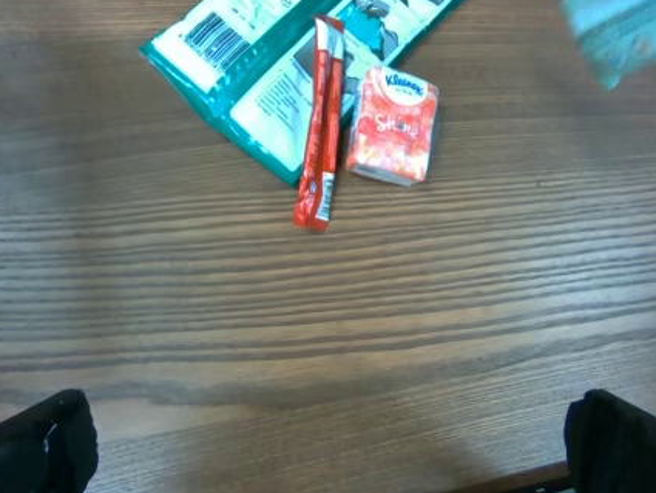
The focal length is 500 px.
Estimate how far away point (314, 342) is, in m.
0.343
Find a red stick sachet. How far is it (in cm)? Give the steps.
Position in the image: (314, 200)
Edges: (310, 228), (334, 20)
Size in pixels = sqrt((334 - 310)**2 + (228 - 20)**2) = 209 px
True size ~ 14.9 cm
Distance from the camera = focal length * true size / size in pixels = 500 * 14.9 / 209 = 35.6 cm
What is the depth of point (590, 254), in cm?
39.2
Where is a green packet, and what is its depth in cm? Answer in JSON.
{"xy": [232, 54], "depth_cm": 34.5}
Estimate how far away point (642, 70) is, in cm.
42.6
